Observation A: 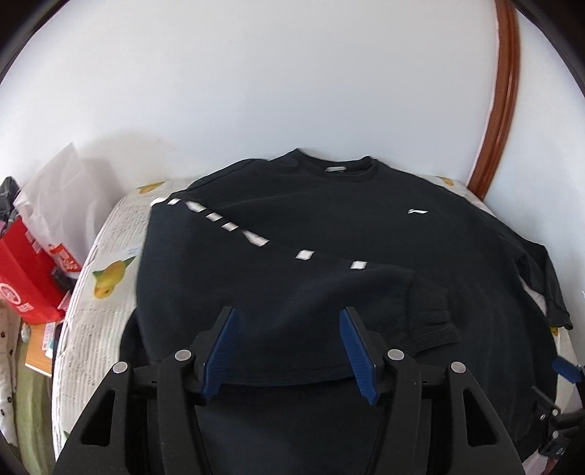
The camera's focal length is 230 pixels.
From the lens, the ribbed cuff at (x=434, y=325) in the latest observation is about 18.9 centimetres away.
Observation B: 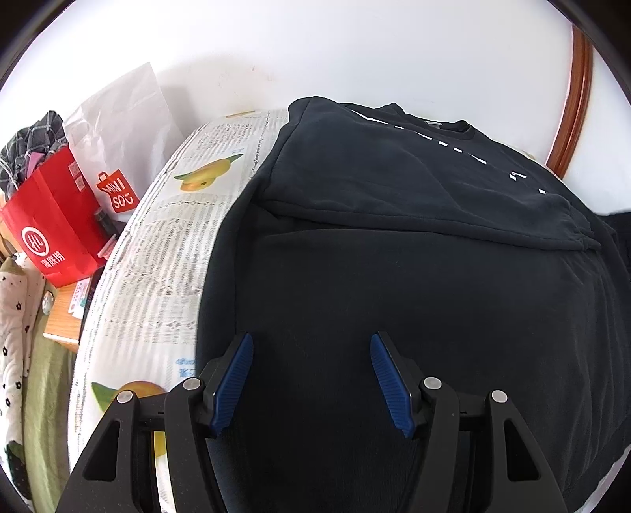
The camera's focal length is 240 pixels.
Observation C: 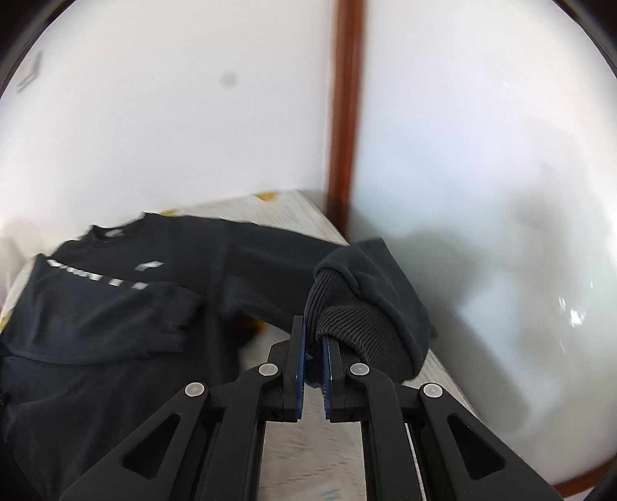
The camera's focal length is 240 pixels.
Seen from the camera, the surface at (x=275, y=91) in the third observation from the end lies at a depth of 34.1 centimetres.
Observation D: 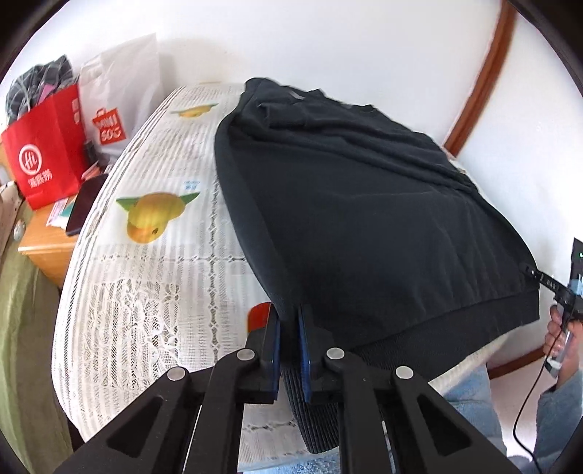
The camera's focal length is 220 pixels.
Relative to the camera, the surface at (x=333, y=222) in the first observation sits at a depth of 30.8 centimetres.
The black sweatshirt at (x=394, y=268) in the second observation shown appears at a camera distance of 14.9 centimetres.
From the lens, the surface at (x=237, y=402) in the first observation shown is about 14.7 centimetres away.
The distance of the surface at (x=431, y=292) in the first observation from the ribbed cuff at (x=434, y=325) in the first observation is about 4.3 centimetres.
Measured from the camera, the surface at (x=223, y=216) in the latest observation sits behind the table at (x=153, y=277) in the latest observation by 4.9 centimetres.
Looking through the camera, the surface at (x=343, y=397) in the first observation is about 15.0 centimetres away.
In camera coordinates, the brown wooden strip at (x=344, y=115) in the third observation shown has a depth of 47.8 centimetres.
